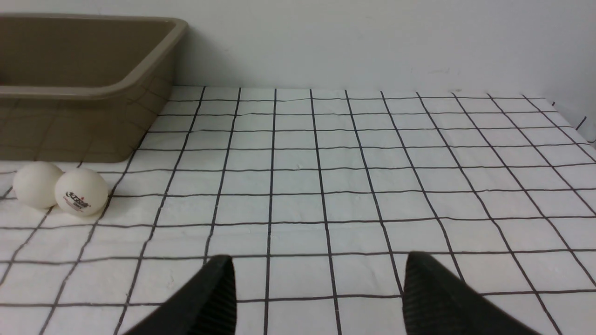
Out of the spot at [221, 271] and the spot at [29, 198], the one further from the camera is the spot at [29, 198].
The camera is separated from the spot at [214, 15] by 531 millimetres.
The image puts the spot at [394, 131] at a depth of 493 millimetres.
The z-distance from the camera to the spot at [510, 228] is 360 millimetres.
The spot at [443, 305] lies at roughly 89 millimetres from the camera.
